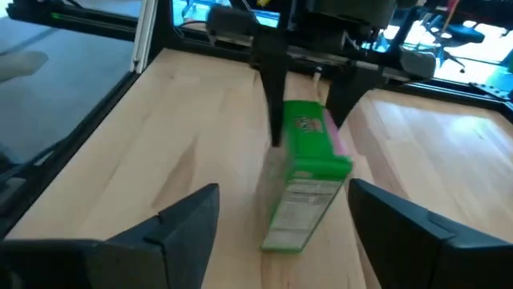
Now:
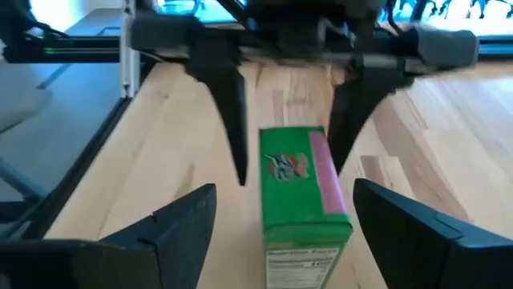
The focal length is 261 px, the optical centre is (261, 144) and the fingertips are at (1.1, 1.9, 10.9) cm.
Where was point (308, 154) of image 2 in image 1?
[321, 119]
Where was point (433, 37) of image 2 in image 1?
[409, 54]
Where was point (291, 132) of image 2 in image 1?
[309, 104]
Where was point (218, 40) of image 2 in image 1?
[273, 35]
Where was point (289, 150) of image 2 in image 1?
[309, 115]
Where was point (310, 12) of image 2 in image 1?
[337, 25]
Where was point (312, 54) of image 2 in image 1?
[322, 55]
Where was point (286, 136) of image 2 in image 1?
[306, 107]
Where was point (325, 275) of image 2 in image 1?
[316, 215]
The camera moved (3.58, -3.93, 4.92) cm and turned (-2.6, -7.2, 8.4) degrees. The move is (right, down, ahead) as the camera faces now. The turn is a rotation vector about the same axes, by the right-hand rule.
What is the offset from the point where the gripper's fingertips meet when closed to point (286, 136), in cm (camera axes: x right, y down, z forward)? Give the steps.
Match in image 1: (306, 107)
Lens distortion: small
With the camera's turn undone = (306, 107) rotated by (2.6, 7.2, -8.4) degrees = (334, 85)
Shift in y = 85 - 136 = -51 px
Pixels from centre = 85 - 144 = -59 px
Depth = (focal length * move down - pixels from centre * move ahead) / shift = (261 * (-3.93) - (-59) * 4.92) / (-51) = (-1025.73 - (-290.28)) / (-51) = -735.45 / (-51) = 14.4 cm
Right of the camera = (x - centre x) * depth / focal length = (286 - 261) * 14.4 / 261 = 1.4 cm
Down from the camera = (y - centre y) * depth / focal length = (136 - 144) * 14.4 / 261 = -0.4 cm
From the fingertips = (right, down, depth) - fingertips = (1.4, -0.4, 14.4) - (1.1, 1.9, 10.9) = (0.3, -2.3, 3.5) cm
Is that point where the fingertips would close? no
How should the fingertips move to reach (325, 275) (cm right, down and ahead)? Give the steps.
Match in image 1: (316, 215)
Lens distortion: small
With the camera's turn undone = (316, 215) rotated by (2.6, 7.2, -8.4) degrees = (360, 193)
Shift in y = 193 - 275 = -82 px
Pixels from centre = 193 - 144 = 49 px
Depth = (focal length * move down - pixels from centre * move ahead) / shift = (261 * (-3.93) - 49 * 4.92) / (-82) = (-1025.73 - 241.08) / (-82) = -1266.81 / (-82) = 15.4 cm
Right of the camera = (x - centre x) * depth / focal length = (325 - 261) * 15.4 / 261 = 3.8 cm
Down from the camera = (y - centre y) * depth / focal length = (275 - 144) * 15.4 / 261 = 7.7 cm
From the fingertips = (right, down, depth) - fingertips = (3.8, 7.7, 15.4) - (1.1, 1.9, 10.9) = (2.7, 5.8, 4.5) cm
Is that point where the fingertips would close? no
